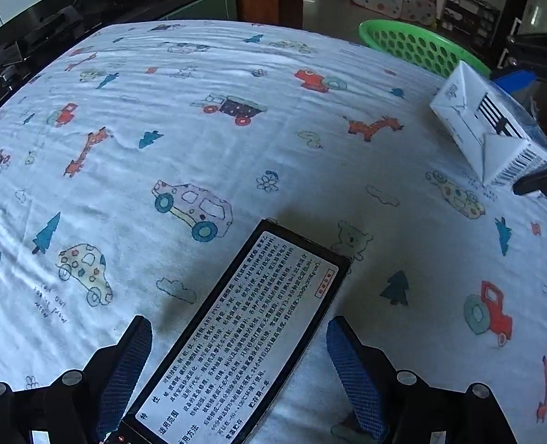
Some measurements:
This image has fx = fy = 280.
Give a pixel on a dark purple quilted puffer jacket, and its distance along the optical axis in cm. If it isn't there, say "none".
none
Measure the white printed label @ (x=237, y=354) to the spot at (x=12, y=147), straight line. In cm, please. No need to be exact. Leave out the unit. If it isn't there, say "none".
29
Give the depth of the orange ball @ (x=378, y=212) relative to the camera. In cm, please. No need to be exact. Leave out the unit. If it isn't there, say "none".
none
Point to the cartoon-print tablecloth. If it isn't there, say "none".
(x=144, y=132)
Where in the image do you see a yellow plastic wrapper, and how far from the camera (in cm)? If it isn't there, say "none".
none
